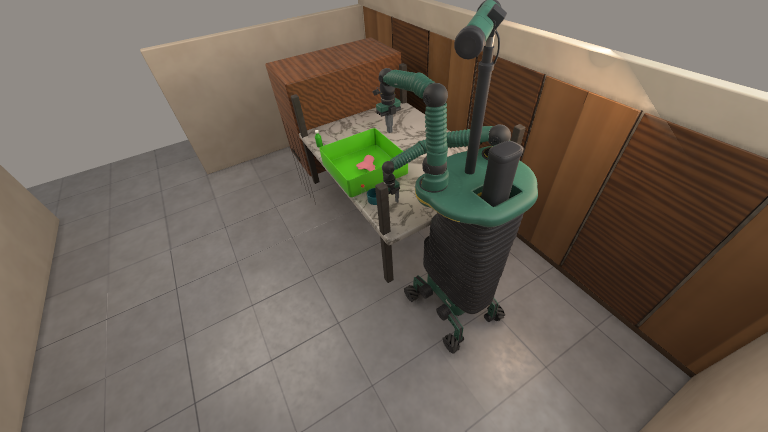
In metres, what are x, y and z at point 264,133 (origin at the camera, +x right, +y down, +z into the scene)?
(-1.408, -0.972, 3.855)

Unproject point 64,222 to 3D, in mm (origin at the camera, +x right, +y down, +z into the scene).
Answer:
(-3264, 66, 3343)

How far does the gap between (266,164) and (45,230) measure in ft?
6.873

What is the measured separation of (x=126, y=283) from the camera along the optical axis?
2.750 m

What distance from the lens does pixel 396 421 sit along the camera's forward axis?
1.925 metres

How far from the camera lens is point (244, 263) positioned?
283.1 centimetres

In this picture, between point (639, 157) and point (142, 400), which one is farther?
point (142, 400)

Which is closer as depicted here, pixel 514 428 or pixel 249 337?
pixel 514 428

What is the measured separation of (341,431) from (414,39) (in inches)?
122.81

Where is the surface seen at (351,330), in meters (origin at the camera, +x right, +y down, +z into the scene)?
(-0.233, 0.820, 2.342)

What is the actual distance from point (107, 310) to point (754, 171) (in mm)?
4037

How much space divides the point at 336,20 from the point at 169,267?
297.4 cm

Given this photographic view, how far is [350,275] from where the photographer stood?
8.793 ft

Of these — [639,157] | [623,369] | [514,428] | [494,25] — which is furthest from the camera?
[623,369]

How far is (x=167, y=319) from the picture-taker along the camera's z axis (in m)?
2.487

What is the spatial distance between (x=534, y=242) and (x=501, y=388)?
120.8cm

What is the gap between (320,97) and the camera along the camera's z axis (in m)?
2.549

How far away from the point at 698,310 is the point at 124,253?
4281 millimetres

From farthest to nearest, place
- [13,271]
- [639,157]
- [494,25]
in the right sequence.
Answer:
[13,271] → [639,157] → [494,25]

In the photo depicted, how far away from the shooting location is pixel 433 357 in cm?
217.5

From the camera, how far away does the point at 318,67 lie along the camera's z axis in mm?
2538

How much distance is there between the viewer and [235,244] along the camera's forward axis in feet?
9.826

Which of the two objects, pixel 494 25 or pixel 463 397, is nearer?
pixel 494 25
